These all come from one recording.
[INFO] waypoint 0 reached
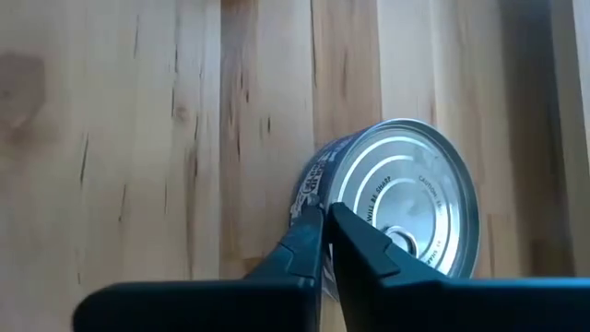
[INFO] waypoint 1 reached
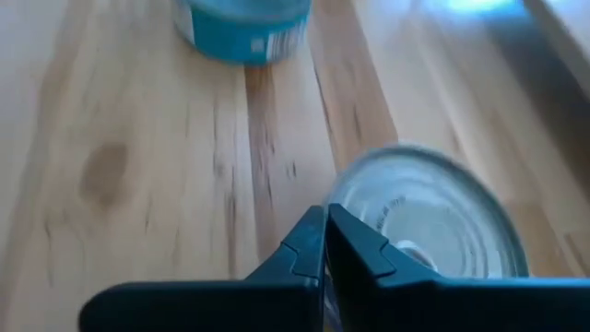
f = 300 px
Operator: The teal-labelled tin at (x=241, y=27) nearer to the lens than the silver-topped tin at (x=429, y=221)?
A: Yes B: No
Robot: B
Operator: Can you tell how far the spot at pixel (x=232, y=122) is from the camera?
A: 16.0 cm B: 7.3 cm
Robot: A
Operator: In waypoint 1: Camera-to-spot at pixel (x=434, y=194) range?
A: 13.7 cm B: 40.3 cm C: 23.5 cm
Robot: A
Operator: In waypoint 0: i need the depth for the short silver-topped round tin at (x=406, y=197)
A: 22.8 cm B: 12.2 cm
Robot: B
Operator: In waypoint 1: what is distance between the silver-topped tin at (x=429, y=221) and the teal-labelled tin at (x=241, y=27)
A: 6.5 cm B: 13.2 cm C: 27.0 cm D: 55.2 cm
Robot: B
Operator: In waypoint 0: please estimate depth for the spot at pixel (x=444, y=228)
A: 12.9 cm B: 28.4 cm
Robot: A
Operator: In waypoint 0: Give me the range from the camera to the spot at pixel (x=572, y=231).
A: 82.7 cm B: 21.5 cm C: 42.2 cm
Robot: B
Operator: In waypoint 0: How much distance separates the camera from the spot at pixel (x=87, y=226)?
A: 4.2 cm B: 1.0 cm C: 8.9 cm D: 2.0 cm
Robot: C
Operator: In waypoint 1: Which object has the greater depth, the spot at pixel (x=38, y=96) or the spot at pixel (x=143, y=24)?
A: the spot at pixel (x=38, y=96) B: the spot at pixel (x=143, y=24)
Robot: B
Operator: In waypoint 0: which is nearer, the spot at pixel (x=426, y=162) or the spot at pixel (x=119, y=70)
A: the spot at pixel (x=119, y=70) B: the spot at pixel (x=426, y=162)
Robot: A
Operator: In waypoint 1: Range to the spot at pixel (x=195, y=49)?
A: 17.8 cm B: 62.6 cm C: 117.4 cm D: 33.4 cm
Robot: A
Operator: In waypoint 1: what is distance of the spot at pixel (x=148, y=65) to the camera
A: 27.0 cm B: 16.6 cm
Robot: B
